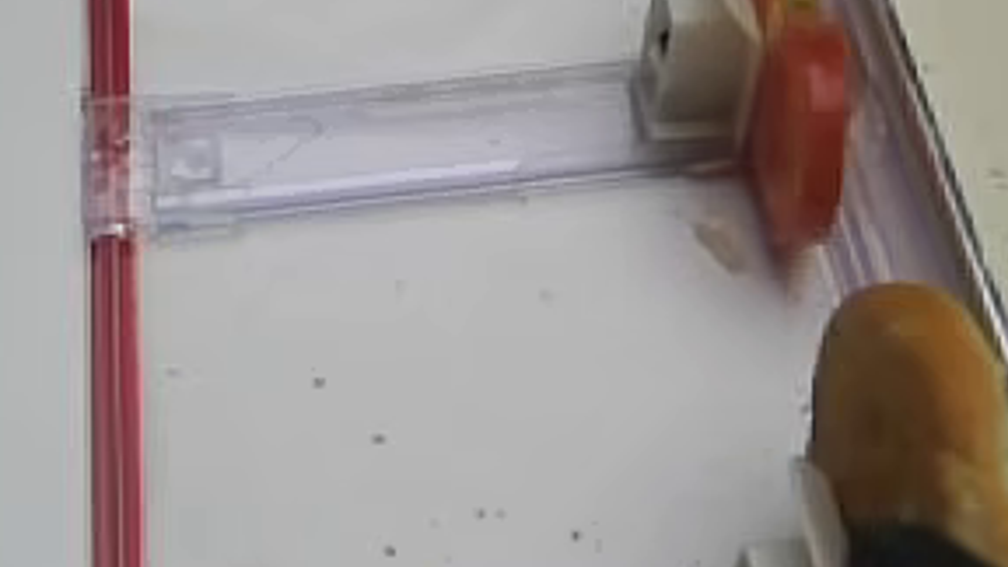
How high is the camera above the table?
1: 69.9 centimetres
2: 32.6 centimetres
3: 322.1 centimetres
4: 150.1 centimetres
2

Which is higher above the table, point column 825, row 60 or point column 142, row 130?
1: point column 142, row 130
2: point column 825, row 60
2

